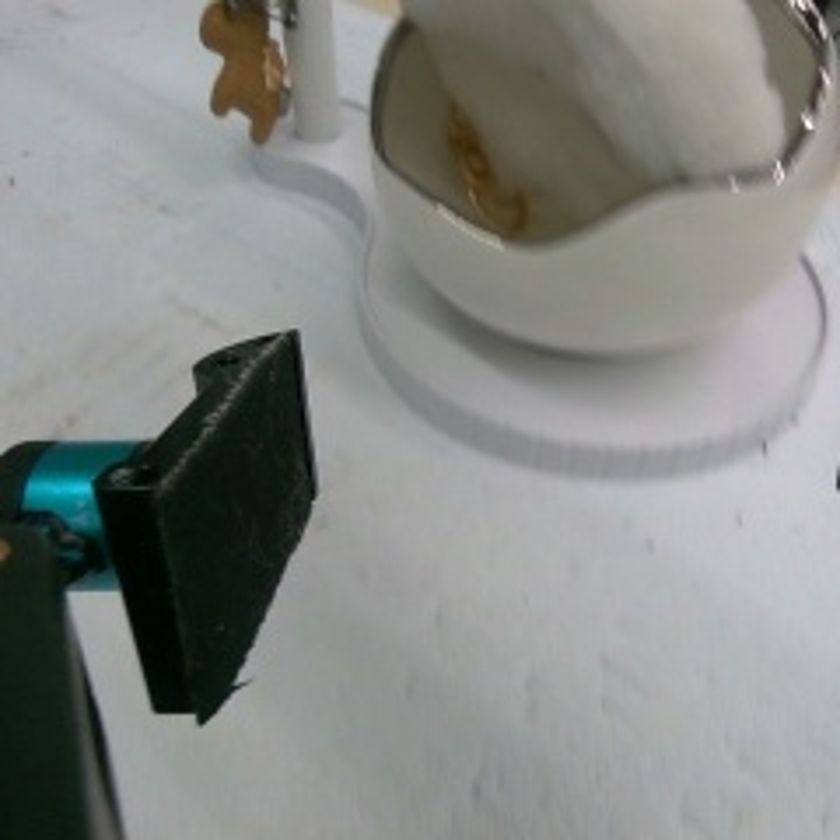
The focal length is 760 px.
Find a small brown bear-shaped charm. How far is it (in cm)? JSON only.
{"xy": [243, 85], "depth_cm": 28.2}
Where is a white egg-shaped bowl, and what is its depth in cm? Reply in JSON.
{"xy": [635, 285], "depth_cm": 18.7}
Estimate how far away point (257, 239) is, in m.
0.291
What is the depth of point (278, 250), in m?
0.288
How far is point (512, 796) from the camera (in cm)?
16.5
